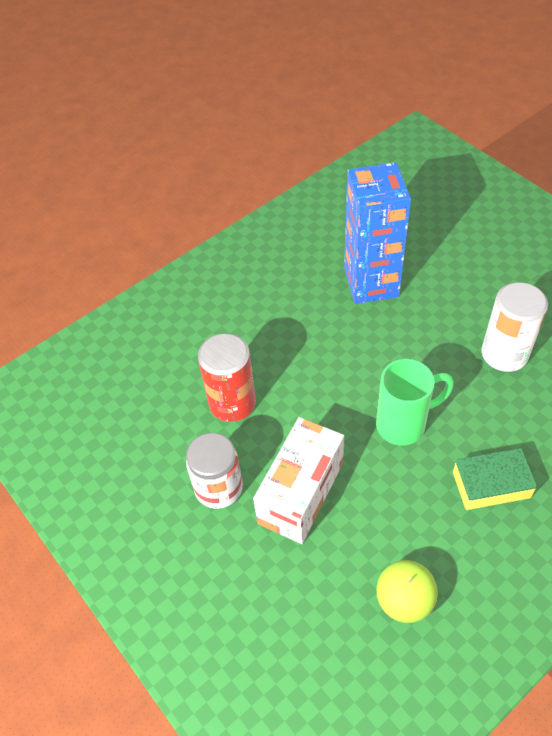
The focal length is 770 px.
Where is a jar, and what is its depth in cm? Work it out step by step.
Position in the image: (214, 470)
Endpoints: (189, 476), (238, 464)
Size in the image = sqrt((238 - 189)^2 + (476 - 464)^2) = 50 px
Physical size: about 6.1 cm
Depth = focal length * physical size / size in the image = 770 * 6.1 / 50 = 93.9 cm
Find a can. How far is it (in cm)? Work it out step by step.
Position in the image: (514, 326)
Endpoints: (490, 319), (537, 335)
Size in the image = sqrt((537 - 490)^2 + (335 - 319)^2) = 50 px
Physical size: about 6.4 cm
Depth = focal length * physical size / size in the image = 770 * 6.4 / 50 = 98.6 cm
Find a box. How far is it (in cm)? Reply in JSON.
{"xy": [375, 231], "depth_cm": 104.8}
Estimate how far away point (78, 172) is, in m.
2.808
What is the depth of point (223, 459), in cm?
91.9
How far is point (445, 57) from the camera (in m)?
3.099
